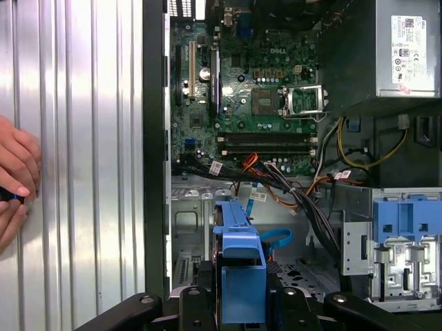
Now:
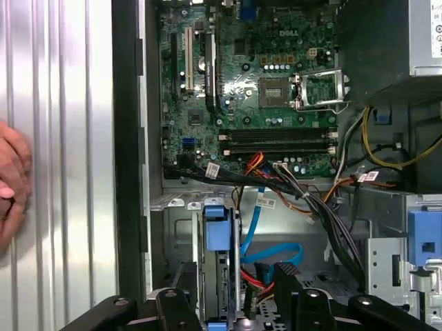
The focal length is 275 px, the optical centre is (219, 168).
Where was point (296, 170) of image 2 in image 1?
[283, 169]
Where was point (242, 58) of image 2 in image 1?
[238, 71]
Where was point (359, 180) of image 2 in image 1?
[335, 177]
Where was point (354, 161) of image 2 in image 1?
[330, 162]
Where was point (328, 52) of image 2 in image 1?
[310, 69]
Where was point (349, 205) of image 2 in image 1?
[326, 199]
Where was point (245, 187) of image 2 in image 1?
[241, 183]
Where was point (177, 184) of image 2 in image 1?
[179, 180]
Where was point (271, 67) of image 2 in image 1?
[263, 79]
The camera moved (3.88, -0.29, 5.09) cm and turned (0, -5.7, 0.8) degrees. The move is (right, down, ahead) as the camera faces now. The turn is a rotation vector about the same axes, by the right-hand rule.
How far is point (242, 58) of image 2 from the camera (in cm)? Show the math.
Match in image 1: (238, 71)
Lens distortion: small
With the camera's turn undone = (238, 71) rotated by (0, 5.7, -0.8) degrees = (264, 69)
Disparity in x = 264 - 242 = 22 px
Pixels from centre = 264 - 219 = 45 px
Depth = (focal length * move right - pixels from centre * move ahead) / disparity = (275 * 3.88 - 45 * 5.09) / 22 = (1067 - 229.05) / 22 = 837.95 / 22 = 38.1 cm
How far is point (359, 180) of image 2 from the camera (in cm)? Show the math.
Match in image 1: (335, 177)
Lens distortion: small
With the camera's turn undone = (335, 177) rotated by (0, 5.7, -0.8) degrees = (369, 176)
Disparity in x = 369 - 359 = 10 px
Pixels from centre = 369 - 219 = 150 px
Depth = (focal length * move right - pixels from centre * move ahead) / disparity = (275 * 3.88 - 150 * 5.09) / 10 = (1067 - 763.5) / 10 = 303.5 / 10 = 30.4 cm
